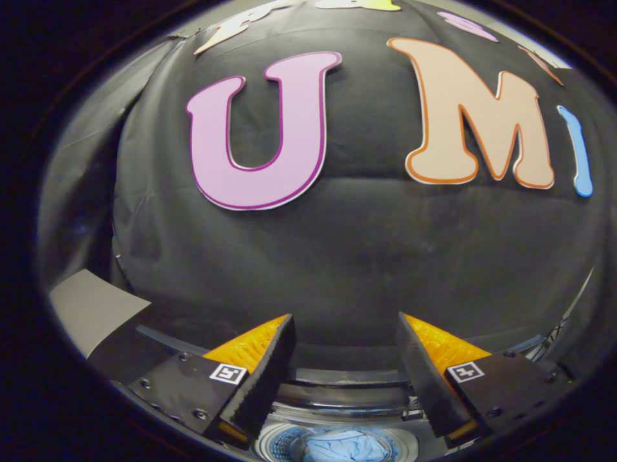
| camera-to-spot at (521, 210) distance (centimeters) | 21 |
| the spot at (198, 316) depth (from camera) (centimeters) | 38 |
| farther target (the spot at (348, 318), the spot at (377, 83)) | spot at (348, 318) |
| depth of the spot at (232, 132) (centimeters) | 29 |
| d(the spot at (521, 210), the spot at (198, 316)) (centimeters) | 66 |
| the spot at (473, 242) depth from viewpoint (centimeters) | 24 |
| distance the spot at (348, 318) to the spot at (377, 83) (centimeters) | 42 |
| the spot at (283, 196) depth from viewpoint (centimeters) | 28 |
